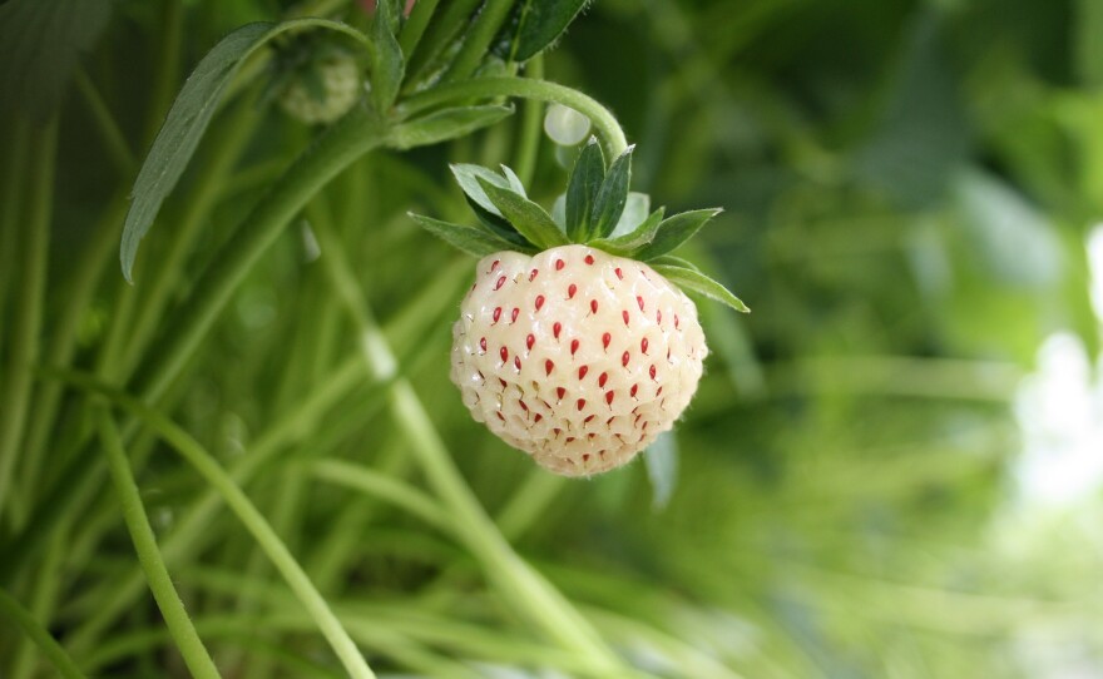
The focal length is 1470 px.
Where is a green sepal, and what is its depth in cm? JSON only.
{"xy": [468, 237], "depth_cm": 14.3}
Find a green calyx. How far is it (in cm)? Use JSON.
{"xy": [580, 221], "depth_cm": 14.2}
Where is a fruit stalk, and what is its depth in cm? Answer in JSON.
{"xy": [524, 92], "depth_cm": 13.8}
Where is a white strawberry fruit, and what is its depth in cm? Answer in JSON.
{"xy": [575, 317], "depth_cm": 13.6}
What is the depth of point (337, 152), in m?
0.147
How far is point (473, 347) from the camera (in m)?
0.140
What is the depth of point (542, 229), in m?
0.141
